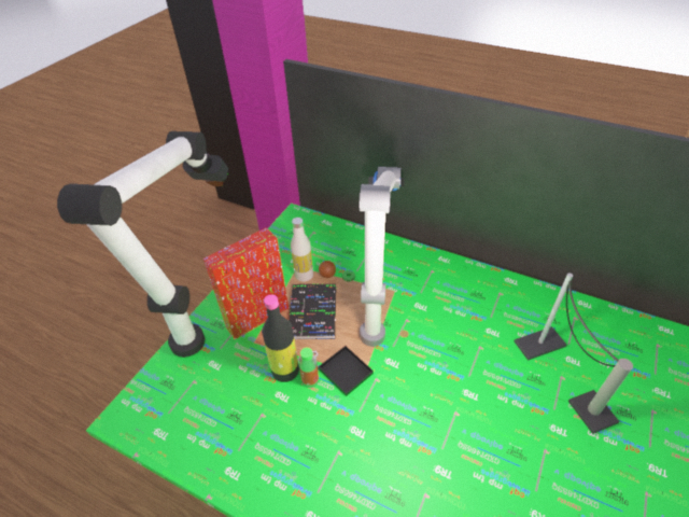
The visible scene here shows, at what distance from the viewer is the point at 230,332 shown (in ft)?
4.64

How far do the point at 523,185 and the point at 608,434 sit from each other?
69.9 cm

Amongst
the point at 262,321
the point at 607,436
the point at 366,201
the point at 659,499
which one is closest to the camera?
the point at 366,201

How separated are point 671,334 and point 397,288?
0.79 metres

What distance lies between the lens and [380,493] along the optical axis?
1.11 meters

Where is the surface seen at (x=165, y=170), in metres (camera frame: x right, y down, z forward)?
(-0.425, -0.208, 1.161)

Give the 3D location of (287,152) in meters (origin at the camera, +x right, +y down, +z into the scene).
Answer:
(-0.275, -0.516, 2.384)

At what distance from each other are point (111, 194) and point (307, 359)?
59.0cm

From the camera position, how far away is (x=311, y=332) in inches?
55.70

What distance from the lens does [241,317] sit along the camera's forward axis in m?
1.38

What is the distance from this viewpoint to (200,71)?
2.69 m

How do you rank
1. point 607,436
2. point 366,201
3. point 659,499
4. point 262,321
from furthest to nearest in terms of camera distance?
point 262,321, point 607,436, point 659,499, point 366,201

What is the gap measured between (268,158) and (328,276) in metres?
1.07

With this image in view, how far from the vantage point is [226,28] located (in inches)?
79.62

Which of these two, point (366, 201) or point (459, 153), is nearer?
point (366, 201)

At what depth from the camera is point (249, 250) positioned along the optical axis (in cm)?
125.9

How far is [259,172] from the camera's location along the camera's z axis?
8.246ft

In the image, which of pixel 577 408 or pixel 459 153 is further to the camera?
pixel 459 153

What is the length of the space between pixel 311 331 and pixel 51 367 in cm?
175.7

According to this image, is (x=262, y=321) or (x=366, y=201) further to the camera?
(x=262, y=321)

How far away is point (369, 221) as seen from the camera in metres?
1.06

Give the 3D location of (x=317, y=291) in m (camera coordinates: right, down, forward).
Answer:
(-0.085, 0.102, 1.524)

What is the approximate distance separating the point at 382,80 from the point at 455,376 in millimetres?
867
